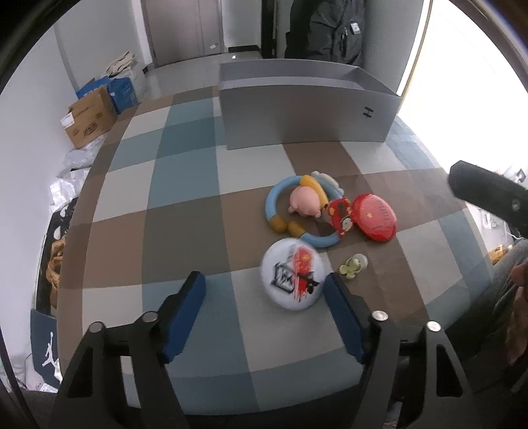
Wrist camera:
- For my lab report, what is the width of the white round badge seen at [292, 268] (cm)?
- Just about 4.0 cm.
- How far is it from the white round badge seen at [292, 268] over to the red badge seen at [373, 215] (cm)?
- Looks like 7.6 cm.
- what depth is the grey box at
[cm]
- Roughly 14.3 cm from the viewpoint.
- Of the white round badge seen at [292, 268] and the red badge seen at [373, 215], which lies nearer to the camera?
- The white round badge is closer.
